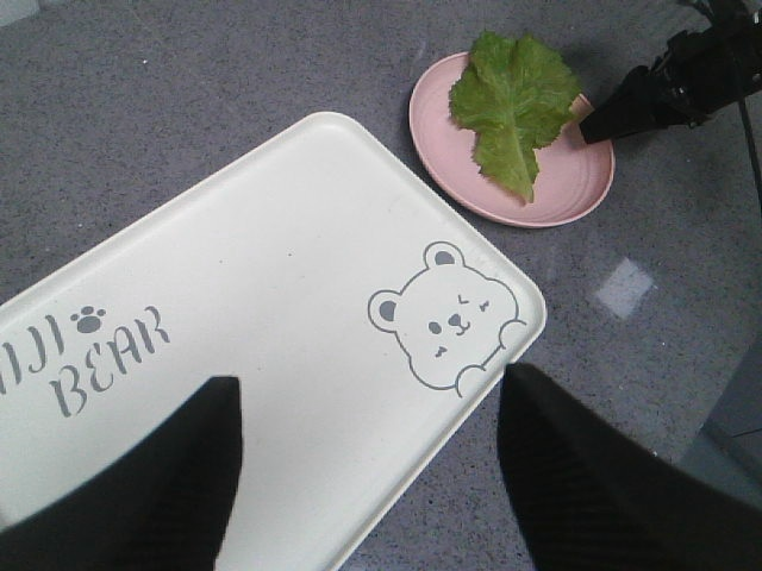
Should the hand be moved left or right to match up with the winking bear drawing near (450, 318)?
Right

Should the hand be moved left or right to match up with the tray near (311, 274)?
Left

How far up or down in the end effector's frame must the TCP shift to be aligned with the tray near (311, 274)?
Down: 10.6 cm

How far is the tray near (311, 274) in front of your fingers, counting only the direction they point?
About 31.8 cm

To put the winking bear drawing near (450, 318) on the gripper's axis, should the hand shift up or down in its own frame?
Down

